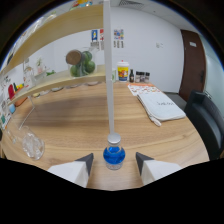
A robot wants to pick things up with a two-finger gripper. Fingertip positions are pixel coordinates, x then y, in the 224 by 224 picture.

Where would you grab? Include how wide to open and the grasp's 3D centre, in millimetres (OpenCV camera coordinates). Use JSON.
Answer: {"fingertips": [[96, 149], [132, 150]], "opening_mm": 56, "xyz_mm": [4, 59, 126]}

